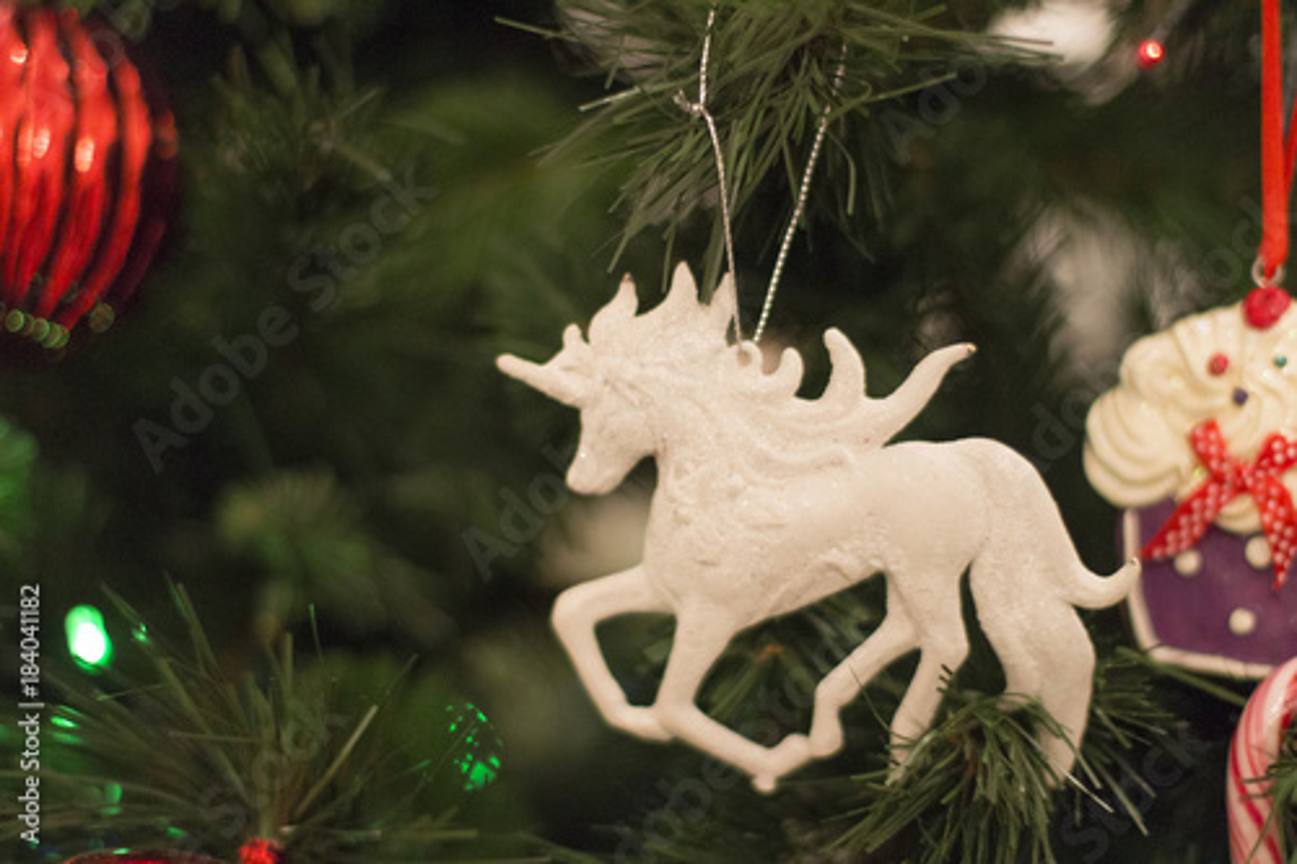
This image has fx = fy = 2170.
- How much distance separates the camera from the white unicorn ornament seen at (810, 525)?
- ~0.333 metres
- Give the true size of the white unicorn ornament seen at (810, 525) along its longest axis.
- ~0.103 metres
